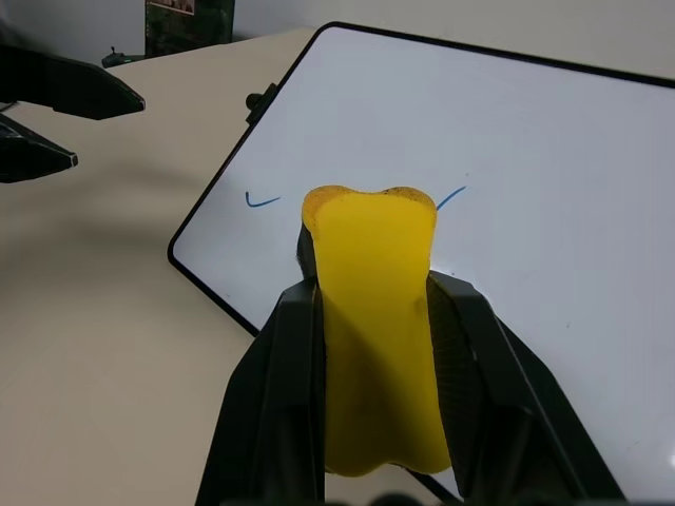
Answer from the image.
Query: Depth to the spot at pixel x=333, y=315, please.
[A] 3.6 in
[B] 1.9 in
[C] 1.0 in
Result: A
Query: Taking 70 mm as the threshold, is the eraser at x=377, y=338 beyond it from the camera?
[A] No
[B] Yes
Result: B
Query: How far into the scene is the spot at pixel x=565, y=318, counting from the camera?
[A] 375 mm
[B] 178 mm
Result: B
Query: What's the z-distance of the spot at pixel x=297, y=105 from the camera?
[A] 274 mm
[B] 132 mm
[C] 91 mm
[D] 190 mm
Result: A
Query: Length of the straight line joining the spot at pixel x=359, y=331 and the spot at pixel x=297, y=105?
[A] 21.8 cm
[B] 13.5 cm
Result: A
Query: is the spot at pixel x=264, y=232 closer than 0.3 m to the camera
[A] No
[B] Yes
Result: B
